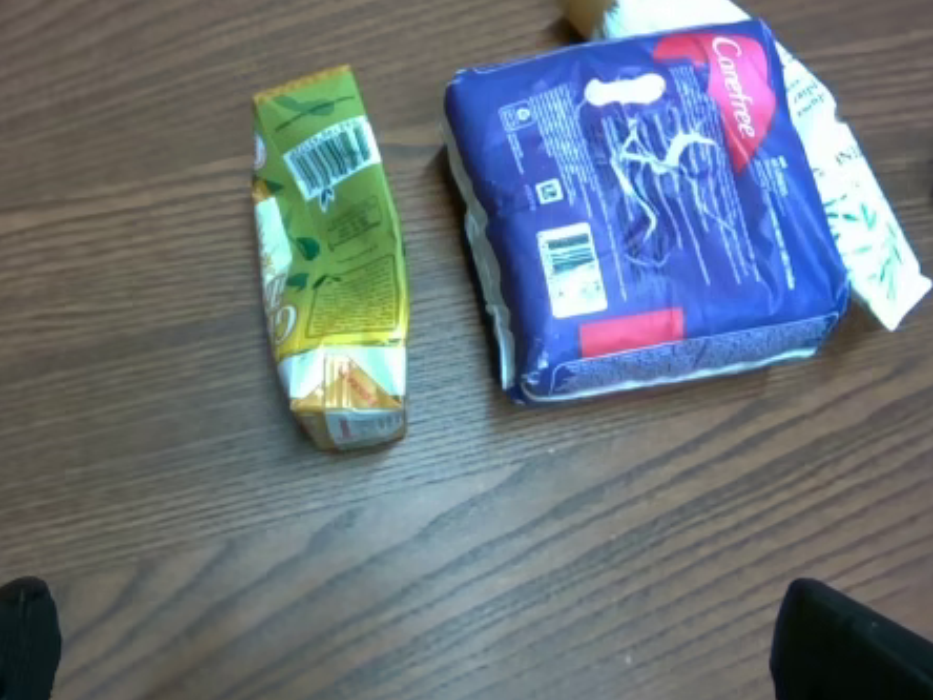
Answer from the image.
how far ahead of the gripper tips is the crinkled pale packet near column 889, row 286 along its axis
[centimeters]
roughly 18.6 cm
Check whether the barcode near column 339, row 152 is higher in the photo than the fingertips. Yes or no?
yes
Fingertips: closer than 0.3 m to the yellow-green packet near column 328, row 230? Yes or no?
yes
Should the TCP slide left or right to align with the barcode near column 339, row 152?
left
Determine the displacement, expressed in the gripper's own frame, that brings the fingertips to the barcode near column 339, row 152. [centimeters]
left by 2.3 cm, up by 3.6 cm and forward by 18.3 cm
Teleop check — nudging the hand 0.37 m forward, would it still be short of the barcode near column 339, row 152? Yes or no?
no
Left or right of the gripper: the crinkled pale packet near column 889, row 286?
right
